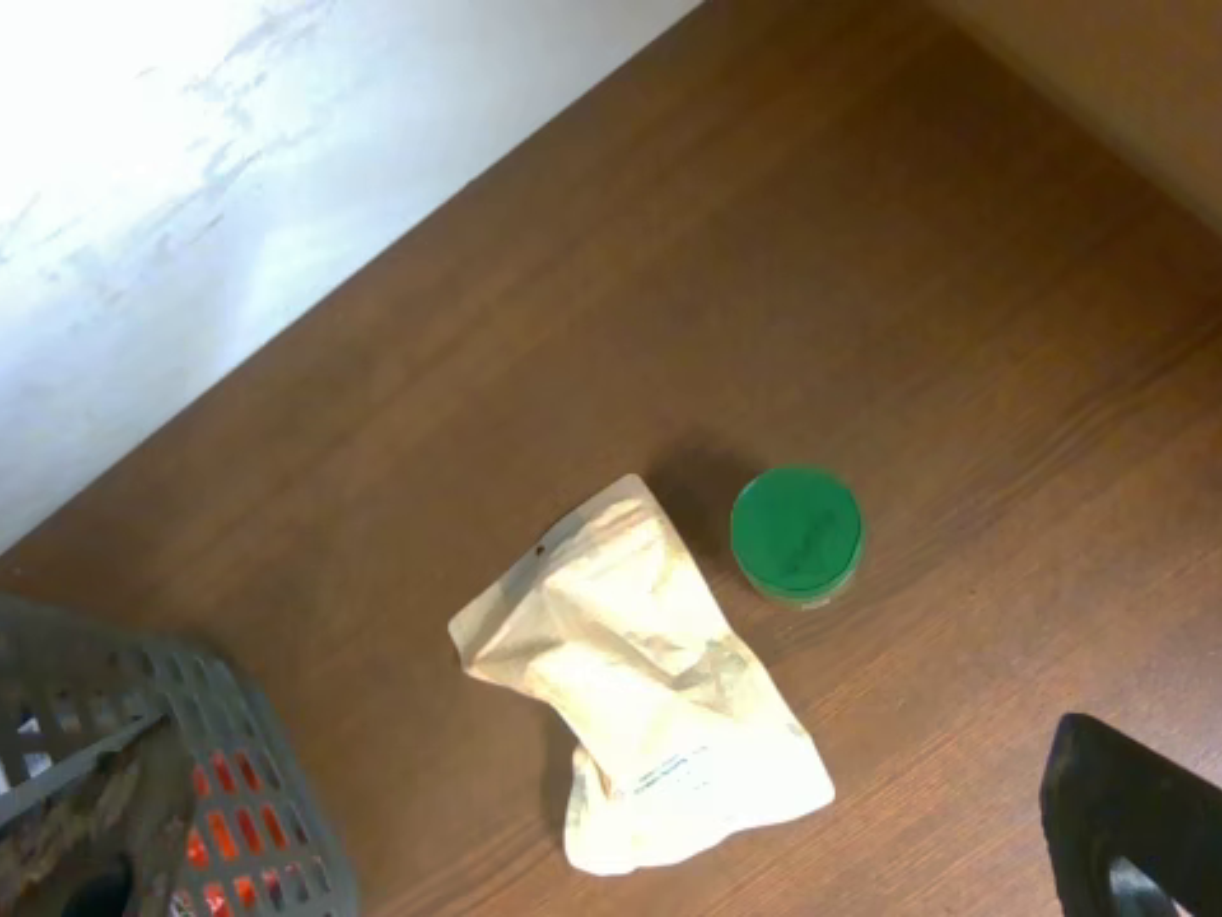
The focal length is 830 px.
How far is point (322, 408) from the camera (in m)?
0.599
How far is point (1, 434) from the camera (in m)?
0.549
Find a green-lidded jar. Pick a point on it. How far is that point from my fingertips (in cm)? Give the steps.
Where the fingertips would meet: at (622, 759), depth ≈ 9.5 cm
Green-lidded jar: at (798, 520), depth ≈ 41.6 cm
Ahead = object depth − fingertip depth = 41.6 − 9.5 = 32.1 cm
Right of the fingertips ≈ 8.8 cm
Down from the fingertips ≈ -0.2 cm
Distance = √(ahead² + right² + down²) = √(32.1² + 8.8² + (-0.2)²) = 33.3 cm
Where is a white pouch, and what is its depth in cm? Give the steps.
Position in the image: (594, 627)
Edges: (530, 553), (717, 841)
Apparent span = √((717 − 530)² + (841 − 553)²) = 343 px
Physical span ≈ 19.7 cm
Depth = focal length × physical span / apparent span = 830 × 19.7 / 343 = 47.7 cm
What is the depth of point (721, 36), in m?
0.609
